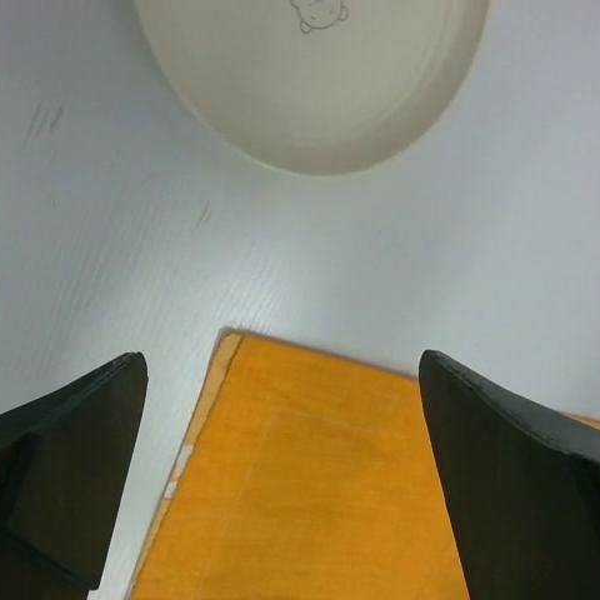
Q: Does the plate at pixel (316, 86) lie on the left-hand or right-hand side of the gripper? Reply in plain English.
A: The plate lies to the gripper's right.
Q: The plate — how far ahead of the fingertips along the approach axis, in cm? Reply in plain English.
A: The approach-axis offset between the TCP and the plate is 19.1 centimetres.
